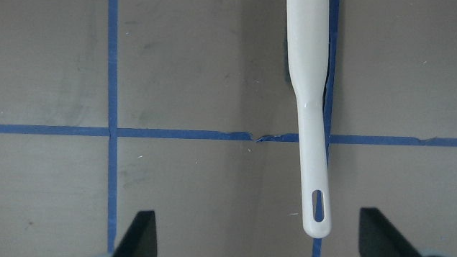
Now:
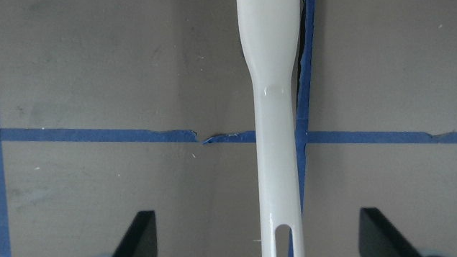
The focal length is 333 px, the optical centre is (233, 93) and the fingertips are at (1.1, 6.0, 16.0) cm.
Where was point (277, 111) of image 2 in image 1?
[313, 118]
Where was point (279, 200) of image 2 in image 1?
[315, 174]
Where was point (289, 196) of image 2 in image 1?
[321, 172]
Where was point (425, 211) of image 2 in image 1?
[416, 196]
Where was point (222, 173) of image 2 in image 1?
[269, 163]
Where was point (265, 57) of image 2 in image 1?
[306, 83]
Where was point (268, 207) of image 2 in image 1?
[307, 179]
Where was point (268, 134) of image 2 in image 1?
[308, 133]
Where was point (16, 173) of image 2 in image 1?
[126, 159]
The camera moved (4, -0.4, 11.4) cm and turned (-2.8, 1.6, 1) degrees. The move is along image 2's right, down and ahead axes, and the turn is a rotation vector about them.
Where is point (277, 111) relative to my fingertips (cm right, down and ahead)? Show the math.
In image 1: (313, 118)
Lens distortion: small
With the camera's turn undone = (313, 118) rotated by (2.8, -1.6, -1) degrees = (303, 100)
Shift in x = 303 - 277 = 26 px
Pixels from centre = 303 - 233 = 70 px
Depth = (focal length * move right - pixels from centre * move ahead) / shift = (333 * 4 - 70 * 11.4) / 26 = (1332 - 798) / 26 = 534 / 26 = 20.5 cm
Right of the camera = (x - centre x) * depth / focal length = (277 - 233) * 20.5 / 333 = 2.7 cm
Down from the camera = (y - centre y) * depth / focal length = (111 - 93) * 20.5 / 333 = 1.1 cm
From the fingertips = (right, down, depth) - fingertips = (2.7, 1.1, 20.5) - (1.1, 6.0, 16.0) = (1.6, -4.9, 4.5) cm
Between the fingers? no
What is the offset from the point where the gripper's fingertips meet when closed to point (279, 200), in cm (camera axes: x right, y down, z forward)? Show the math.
In image 1: (315, 174)
Lens distortion: small
With the camera's turn undone = (315, 174) rotated by (2.8, -1.6, -1) degrees = (306, 155)
Shift in y = 155 - 200 = -45 px
Pixels from centre = 155 - 93 = 62 px
Depth = (focal length * move down - pixels from centre * move ahead) / shift = (333 * (-0.4) - 62 * 11.4) / (-45) = (-133.2 - 706.8) / (-45) = -840 / (-45) = 18.7 cm
Right of the camera = (x - centre x) * depth / focal length = (279 - 233) * 18.7 / 333 = 2.6 cm
Down from the camera = (y - centre y) * depth / focal length = (200 - 93) * 18.7 / 333 = 6.0 cm
From the fingertips = (right, down, depth) - fingertips = (2.6, 6.0, 18.7) - (1.1, 6.0, 16.0) = (1.5, 0.0, 2.7) cm
Between the fingers? no
